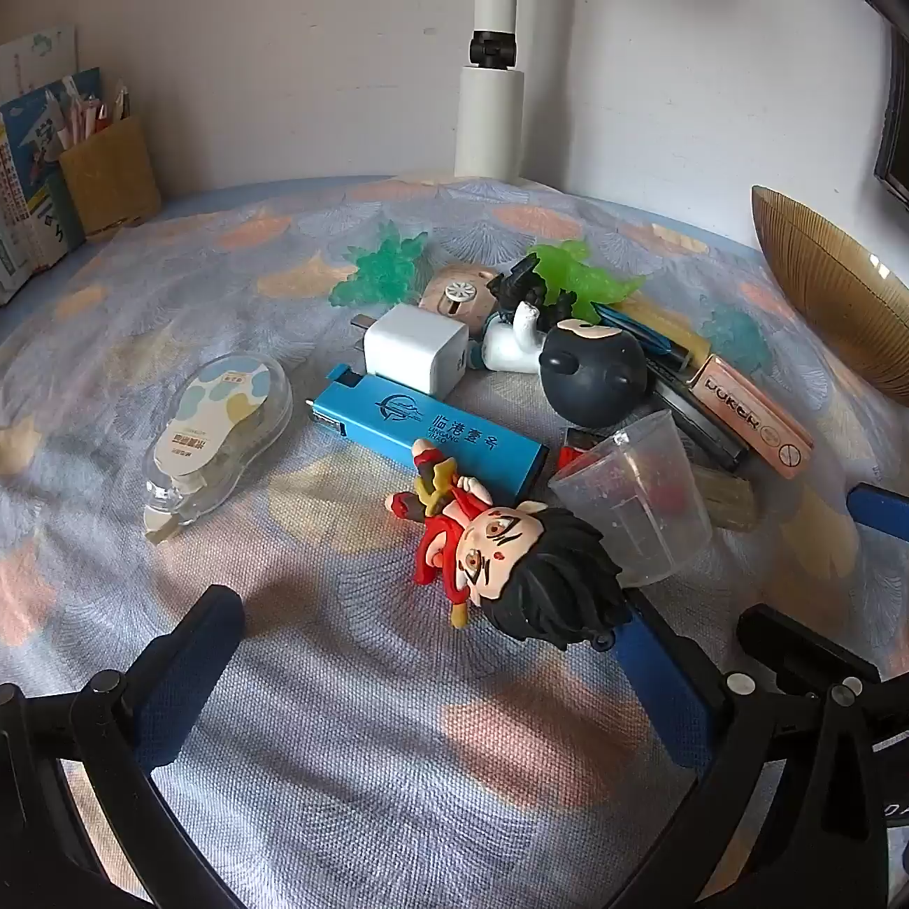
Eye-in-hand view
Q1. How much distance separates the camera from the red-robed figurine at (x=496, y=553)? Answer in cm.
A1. The red-robed figurine at (x=496, y=553) sits about 9.2 centimetres away.

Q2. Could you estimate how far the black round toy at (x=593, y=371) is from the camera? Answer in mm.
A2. 124 millimetres, roughly.

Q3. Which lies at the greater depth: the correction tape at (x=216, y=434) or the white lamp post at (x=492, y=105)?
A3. The white lamp post lies farther out.

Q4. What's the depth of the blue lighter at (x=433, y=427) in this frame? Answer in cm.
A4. Looks like 13.5 centimetres.

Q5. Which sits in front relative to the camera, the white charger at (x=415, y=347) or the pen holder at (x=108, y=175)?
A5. The white charger sits closer.

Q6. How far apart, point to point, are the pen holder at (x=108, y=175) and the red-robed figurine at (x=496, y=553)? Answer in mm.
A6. 481 millimetres

